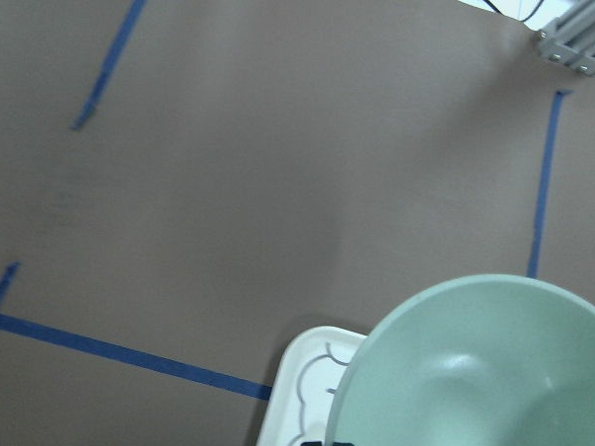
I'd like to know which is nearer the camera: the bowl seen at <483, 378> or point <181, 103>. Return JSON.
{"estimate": "bowl seen at <483, 378>"}
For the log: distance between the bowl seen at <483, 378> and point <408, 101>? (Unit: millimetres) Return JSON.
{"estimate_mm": 276}
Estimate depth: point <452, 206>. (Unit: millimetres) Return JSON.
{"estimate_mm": 399}
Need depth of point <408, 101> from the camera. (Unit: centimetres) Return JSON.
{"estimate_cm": 41.5}
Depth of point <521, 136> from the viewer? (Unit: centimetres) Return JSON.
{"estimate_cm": 43.2}
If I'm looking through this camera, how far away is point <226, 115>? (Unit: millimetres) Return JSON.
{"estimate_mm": 375}
